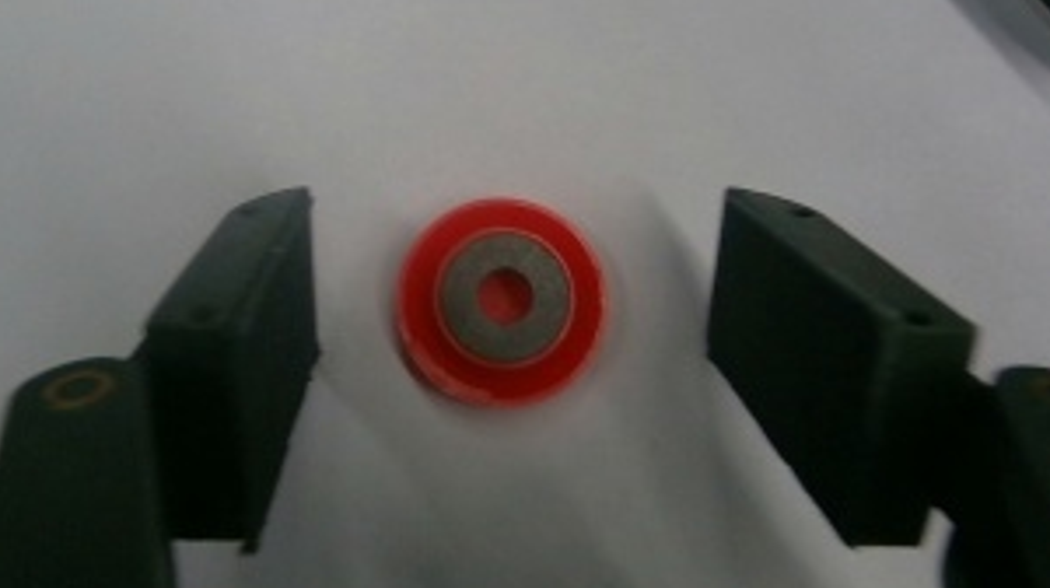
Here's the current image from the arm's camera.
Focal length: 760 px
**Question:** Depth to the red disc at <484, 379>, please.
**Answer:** About 10.3 cm.

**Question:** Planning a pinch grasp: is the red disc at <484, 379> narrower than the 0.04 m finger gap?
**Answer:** Yes.

